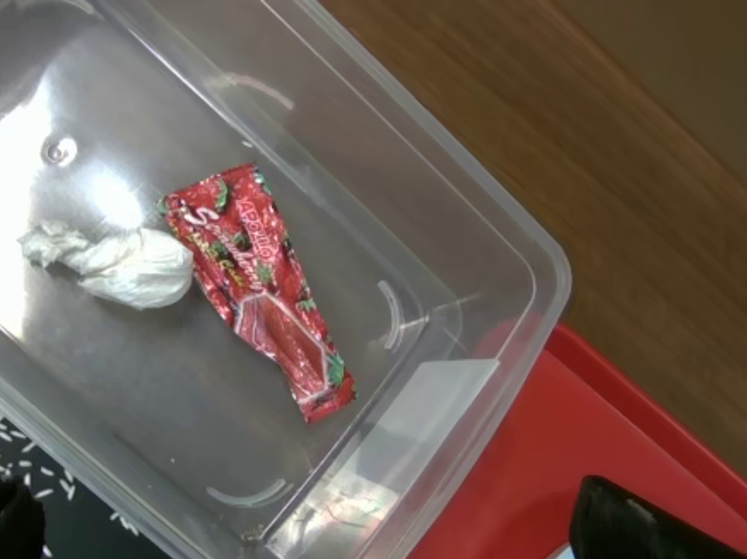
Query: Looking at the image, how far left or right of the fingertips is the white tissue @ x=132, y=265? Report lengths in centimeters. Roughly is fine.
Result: left: 8 centimeters
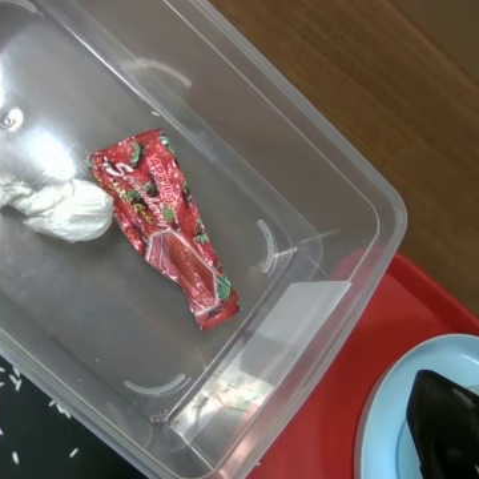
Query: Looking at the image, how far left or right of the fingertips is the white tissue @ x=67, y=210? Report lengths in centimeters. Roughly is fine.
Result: left: 8 centimeters
